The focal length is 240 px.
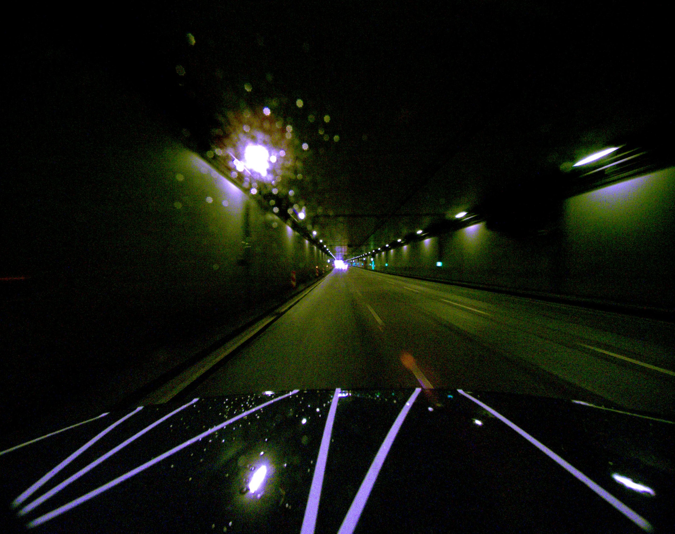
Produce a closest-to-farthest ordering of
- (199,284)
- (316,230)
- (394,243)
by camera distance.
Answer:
(199,284), (316,230), (394,243)

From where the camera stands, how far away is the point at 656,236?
22.3 ft

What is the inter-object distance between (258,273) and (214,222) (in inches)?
147

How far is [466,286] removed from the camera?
1509 centimetres

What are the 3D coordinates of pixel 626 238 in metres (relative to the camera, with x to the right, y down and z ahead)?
(9.11, -0.96, 7.50)

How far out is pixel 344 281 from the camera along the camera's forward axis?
78.8ft

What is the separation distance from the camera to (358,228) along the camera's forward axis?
74.4 feet

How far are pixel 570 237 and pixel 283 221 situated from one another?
44.2 ft

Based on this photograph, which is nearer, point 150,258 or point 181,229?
point 150,258

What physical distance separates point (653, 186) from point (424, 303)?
742 centimetres

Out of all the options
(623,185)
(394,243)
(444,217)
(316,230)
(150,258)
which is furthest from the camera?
(394,243)

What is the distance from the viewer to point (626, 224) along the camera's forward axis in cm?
751

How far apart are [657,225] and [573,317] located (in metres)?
3.45

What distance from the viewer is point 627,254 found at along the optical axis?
7505mm

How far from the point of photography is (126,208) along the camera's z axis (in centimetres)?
384

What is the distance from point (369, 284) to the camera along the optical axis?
19.7 m

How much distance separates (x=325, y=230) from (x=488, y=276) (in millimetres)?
14331

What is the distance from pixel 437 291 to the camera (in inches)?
560

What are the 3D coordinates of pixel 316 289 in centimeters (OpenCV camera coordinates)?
(-165, 144, 1748)

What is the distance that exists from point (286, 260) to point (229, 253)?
7.57 m

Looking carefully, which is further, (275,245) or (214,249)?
(275,245)

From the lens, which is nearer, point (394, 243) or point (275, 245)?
point (275, 245)

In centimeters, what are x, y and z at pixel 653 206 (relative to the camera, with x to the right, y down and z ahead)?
(910, -183, 686)
